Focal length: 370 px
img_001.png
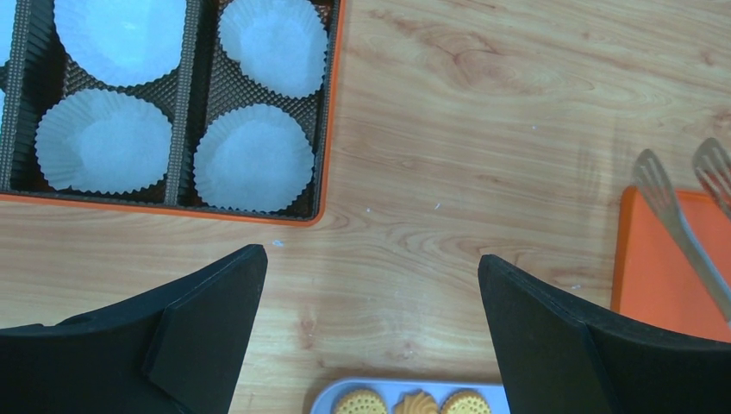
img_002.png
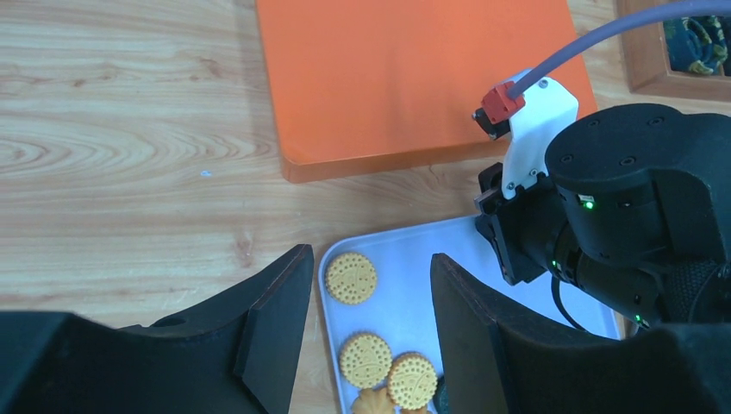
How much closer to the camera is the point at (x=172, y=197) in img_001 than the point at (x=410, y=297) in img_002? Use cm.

10.5

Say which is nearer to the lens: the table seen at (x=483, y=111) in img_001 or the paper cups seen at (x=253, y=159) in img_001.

paper cups

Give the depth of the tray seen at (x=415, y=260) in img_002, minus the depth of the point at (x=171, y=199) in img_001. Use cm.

11.3

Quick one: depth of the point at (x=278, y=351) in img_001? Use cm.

31.6

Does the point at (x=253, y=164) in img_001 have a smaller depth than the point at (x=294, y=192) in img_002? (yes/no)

yes

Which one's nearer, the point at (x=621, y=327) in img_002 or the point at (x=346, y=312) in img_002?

point at (x=346, y=312) in img_002

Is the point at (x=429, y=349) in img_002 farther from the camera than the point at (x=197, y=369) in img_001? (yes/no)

yes

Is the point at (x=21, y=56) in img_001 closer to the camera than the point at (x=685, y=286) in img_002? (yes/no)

no

